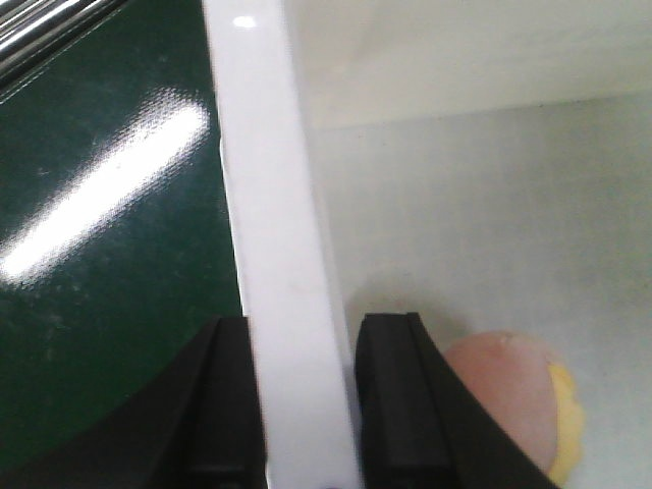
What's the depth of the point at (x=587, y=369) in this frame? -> 12.3 inches
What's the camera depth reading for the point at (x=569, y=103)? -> 13.7 inches
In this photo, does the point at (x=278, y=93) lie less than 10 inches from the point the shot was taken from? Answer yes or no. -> yes
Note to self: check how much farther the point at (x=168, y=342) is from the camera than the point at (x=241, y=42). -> 10.3 inches
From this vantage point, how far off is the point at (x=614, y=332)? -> 12.7 inches
